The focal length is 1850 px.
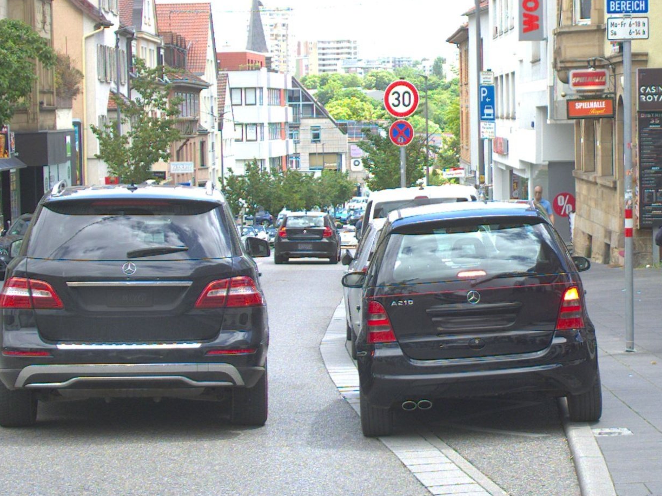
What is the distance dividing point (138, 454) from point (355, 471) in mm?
1563

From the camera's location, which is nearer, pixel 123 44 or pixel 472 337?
pixel 472 337

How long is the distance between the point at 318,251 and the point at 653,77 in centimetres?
1614

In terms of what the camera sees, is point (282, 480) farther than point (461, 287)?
No

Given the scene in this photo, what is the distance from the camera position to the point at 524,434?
42.1ft

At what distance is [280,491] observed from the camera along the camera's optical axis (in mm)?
10442

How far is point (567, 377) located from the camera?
12322 mm

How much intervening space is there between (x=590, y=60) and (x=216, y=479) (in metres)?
29.4

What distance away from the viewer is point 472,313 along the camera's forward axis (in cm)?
1225

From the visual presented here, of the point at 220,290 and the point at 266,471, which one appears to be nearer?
the point at 266,471

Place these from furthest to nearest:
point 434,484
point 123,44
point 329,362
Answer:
1. point 123,44
2. point 329,362
3. point 434,484

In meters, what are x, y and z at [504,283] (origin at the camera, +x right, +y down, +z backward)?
(1.15, 0.23, -12.29)

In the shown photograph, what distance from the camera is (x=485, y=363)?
12310mm

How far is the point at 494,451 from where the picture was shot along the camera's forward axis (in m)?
11.9

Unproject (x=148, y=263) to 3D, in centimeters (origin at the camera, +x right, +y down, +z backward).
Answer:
(-120, 10, -1225)

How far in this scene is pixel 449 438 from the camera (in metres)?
12.8

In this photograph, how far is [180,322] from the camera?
40.4 feet

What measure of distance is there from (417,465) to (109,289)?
2361 mm

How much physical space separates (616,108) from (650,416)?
24.5 meters

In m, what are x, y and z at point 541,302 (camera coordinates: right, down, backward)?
(1.40, 0.36, -12.29)

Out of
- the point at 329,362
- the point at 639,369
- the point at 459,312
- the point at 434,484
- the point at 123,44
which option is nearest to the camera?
the point at 434,484

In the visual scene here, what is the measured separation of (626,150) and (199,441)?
27916mm

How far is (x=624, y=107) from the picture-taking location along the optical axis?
3703 cm
